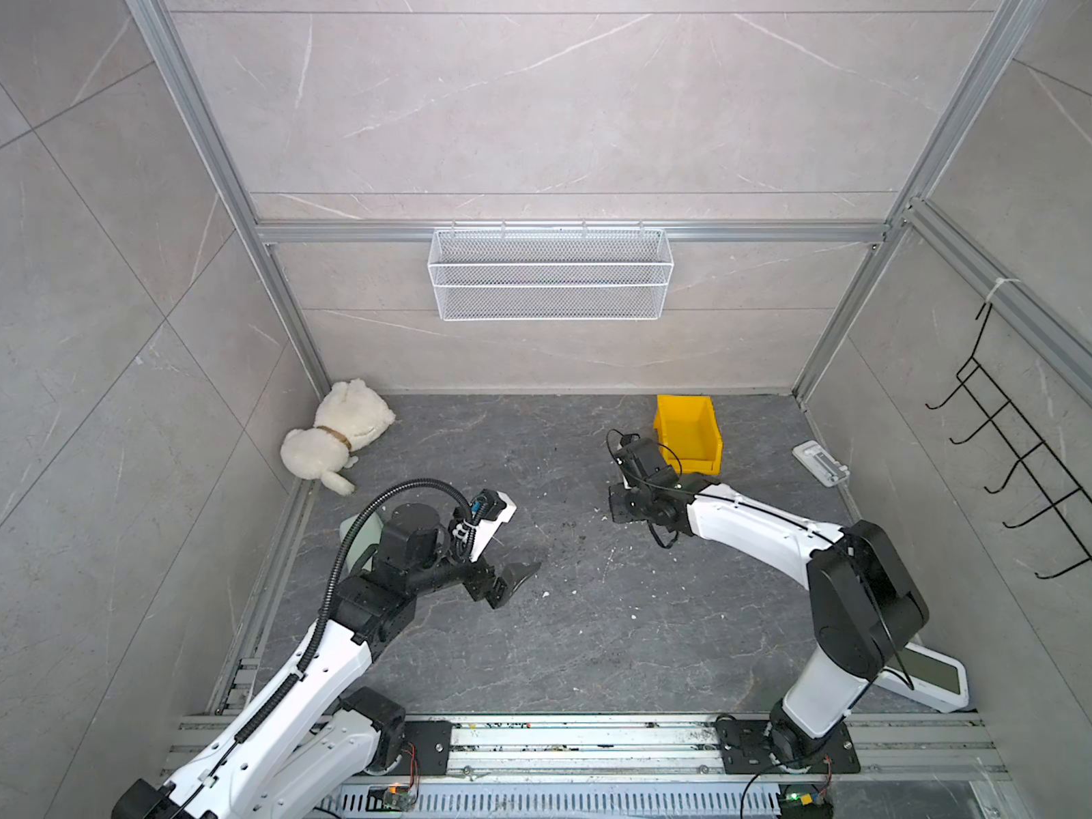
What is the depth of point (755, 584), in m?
0.92
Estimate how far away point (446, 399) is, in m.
1.23
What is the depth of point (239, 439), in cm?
92.4
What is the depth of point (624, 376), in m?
1.25
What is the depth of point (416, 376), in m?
1.26
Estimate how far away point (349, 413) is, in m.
1.07
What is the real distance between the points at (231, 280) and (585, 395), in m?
0.77
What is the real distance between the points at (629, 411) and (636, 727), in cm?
66.7
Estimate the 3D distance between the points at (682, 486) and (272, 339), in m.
0.87
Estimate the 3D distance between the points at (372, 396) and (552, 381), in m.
0.43
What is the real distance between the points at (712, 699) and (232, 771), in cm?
67.3
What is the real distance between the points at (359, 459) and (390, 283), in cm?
38.5
